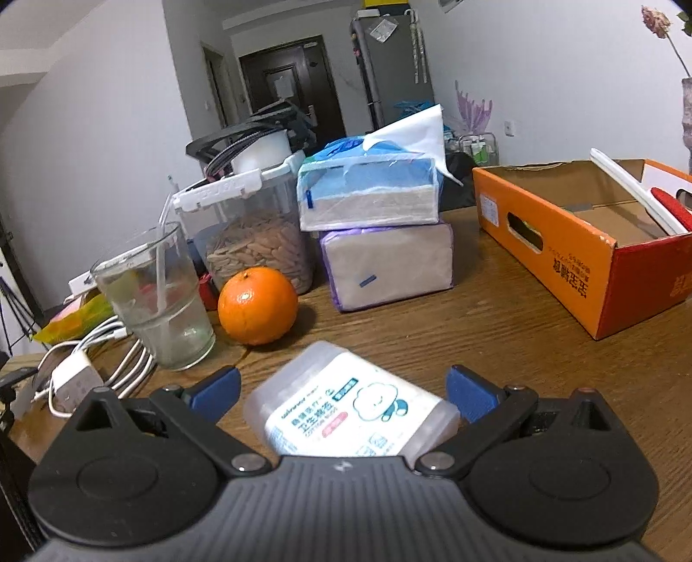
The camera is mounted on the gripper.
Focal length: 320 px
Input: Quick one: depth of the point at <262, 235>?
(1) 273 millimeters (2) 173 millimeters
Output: 1
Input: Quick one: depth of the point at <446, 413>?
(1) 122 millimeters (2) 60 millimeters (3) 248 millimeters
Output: 1
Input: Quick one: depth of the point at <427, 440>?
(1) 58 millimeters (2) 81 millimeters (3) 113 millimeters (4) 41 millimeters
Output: 3
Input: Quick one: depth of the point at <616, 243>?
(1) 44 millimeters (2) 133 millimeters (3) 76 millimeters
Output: 2
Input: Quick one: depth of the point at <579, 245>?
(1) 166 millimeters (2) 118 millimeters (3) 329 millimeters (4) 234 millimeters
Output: 1
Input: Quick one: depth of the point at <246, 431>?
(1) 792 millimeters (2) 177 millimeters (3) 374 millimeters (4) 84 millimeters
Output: 2
